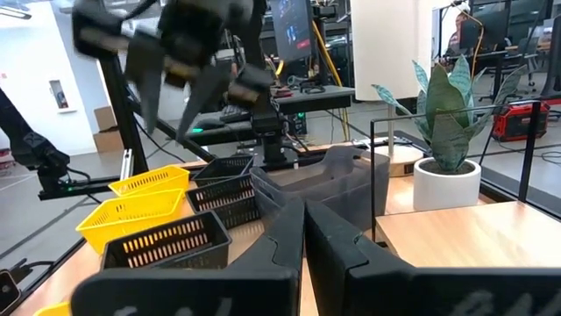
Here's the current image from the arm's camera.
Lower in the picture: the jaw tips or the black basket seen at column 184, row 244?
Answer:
The black basket seen at column 184, row 244.
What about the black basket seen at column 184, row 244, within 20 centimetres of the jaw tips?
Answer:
No.
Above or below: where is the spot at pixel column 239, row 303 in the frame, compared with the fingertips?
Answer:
Below.
